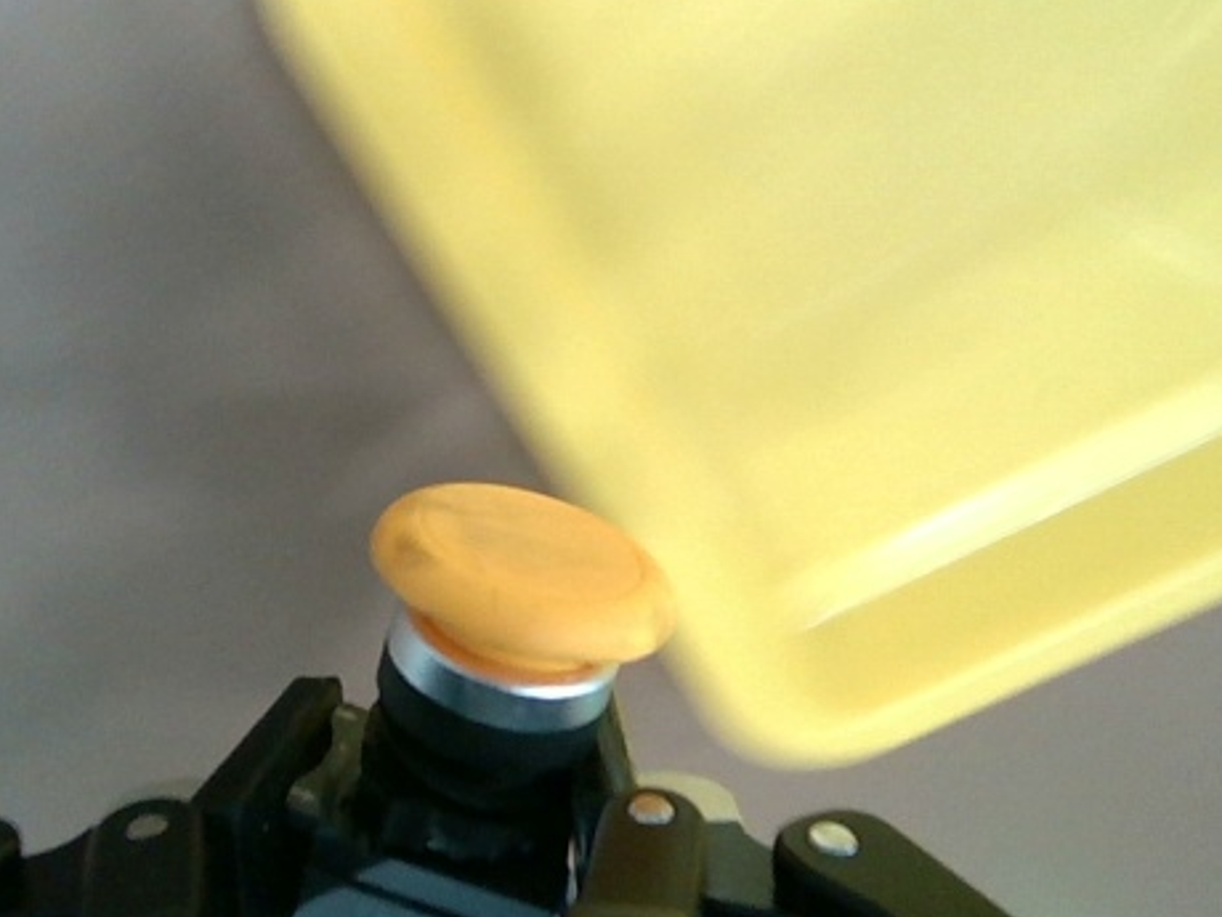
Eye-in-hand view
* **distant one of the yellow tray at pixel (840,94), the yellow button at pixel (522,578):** yellow tray
